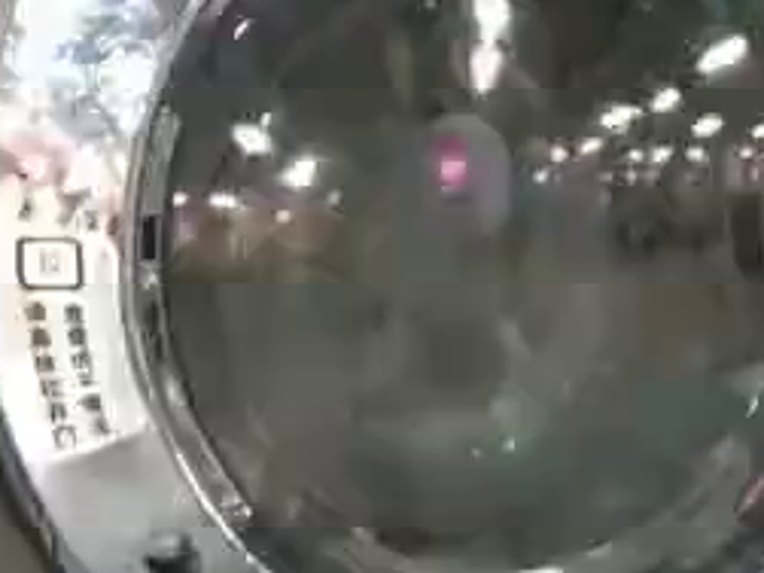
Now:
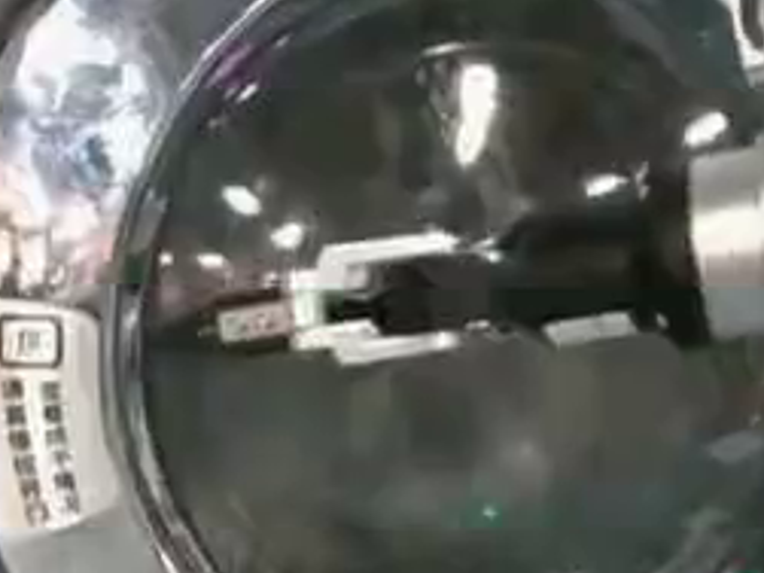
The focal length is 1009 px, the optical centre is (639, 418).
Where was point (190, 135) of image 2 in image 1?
[199, 65]
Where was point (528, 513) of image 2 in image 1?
[549, 443]
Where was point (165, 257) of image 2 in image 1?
[179, 196]
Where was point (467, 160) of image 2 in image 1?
[481, 85]
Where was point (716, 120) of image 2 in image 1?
[737, 42]
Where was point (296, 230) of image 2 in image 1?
[308, 162]
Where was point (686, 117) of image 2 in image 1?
[707, 39]
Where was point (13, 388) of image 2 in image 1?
[36, 311]
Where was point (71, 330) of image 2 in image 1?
[91, 253]
